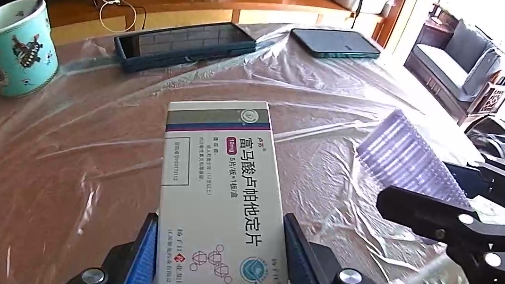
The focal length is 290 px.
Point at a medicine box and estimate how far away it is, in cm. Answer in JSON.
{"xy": [223, 198], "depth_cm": 11.4}
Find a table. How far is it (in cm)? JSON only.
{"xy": [10, 198], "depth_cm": 17.7}
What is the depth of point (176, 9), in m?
1.073
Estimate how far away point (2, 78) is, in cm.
22.7
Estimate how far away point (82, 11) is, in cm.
97.4
